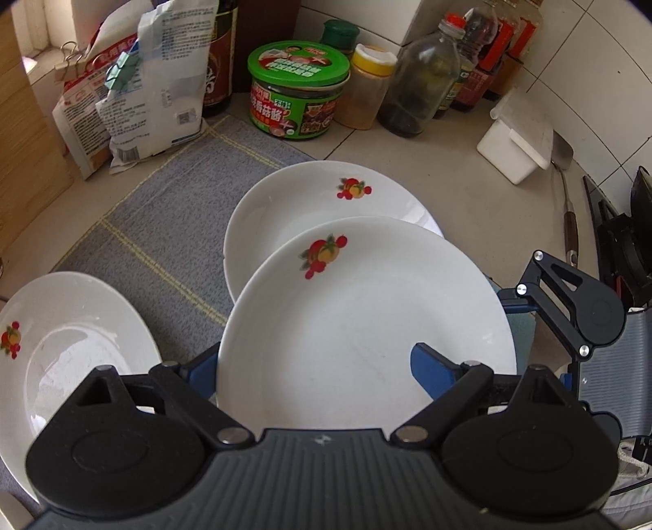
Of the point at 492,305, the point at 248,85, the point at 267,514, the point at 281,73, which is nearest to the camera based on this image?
the point at 267,514

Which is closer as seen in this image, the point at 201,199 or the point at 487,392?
the point at 487,392

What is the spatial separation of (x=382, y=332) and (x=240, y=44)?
1.013ft

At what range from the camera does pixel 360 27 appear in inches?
10.76

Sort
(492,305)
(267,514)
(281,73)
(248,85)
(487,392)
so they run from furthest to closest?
(248,85) → (281,73) → (492,305) → (487,392) → (267,514)

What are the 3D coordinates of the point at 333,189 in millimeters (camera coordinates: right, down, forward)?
(9, -73, 258)

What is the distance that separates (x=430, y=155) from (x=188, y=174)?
0.921 feet

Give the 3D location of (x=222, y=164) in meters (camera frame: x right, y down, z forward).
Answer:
(-0.094, -0.103, 0.263)

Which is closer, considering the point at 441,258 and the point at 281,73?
the point at 441,258

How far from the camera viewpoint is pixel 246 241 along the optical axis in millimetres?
220

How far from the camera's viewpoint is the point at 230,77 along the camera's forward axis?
0.857 ft

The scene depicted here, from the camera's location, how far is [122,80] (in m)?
0.166

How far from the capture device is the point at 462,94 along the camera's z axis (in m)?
0.387

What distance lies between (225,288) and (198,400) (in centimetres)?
15.0

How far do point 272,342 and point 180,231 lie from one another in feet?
0.460

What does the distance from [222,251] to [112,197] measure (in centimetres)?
12.7

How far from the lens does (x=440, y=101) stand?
29.4cm

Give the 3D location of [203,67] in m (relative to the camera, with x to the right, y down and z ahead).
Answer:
(-0.105, -0.182, 0.207)

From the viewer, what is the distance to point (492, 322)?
6.28 inches

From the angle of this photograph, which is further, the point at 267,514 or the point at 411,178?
the point at 411,178

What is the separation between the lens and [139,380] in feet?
0.278

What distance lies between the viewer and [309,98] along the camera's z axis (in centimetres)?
24.7

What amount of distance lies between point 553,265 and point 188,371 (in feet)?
0.706
